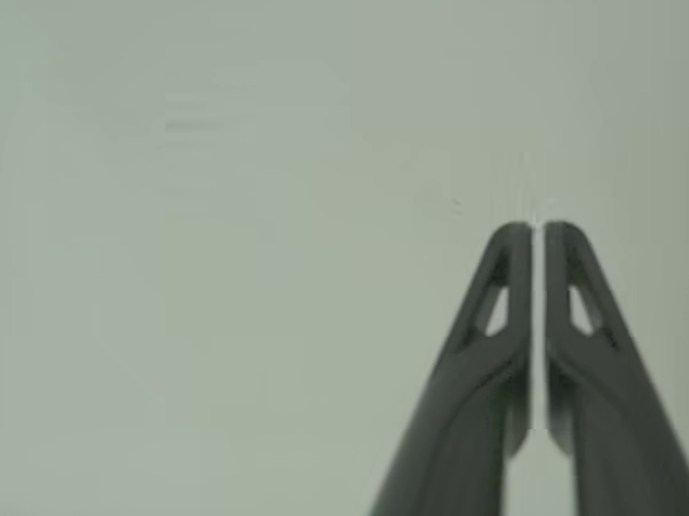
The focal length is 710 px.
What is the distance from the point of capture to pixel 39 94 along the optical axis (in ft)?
1.762

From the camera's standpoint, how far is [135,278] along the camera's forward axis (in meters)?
0.604

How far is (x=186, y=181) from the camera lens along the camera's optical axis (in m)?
0.535

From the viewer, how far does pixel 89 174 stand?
56.0cm

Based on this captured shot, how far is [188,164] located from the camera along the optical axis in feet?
1.731

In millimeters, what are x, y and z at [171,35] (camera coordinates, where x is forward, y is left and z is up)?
(489, 110, 146)

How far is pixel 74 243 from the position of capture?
599mm

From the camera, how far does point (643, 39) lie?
444mm

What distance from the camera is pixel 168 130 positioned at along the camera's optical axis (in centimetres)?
52.1

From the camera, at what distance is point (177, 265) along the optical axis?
23.01 inches
